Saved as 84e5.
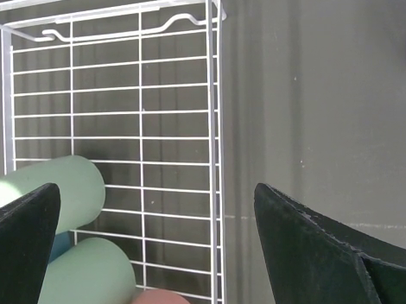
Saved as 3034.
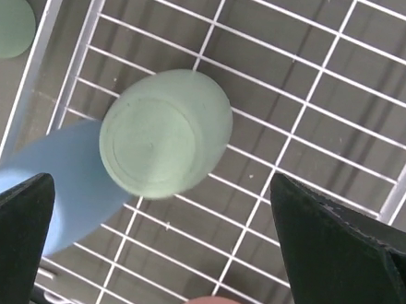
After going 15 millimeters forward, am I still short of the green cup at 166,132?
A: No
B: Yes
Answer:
B
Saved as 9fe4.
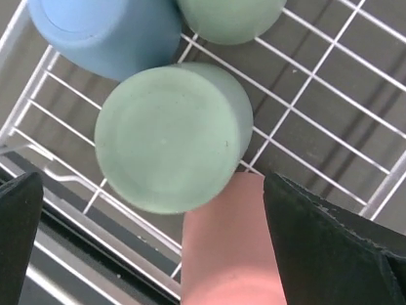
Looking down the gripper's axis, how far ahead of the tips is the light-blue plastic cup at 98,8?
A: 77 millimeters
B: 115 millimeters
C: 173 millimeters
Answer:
A
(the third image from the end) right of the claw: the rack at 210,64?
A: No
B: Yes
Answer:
B
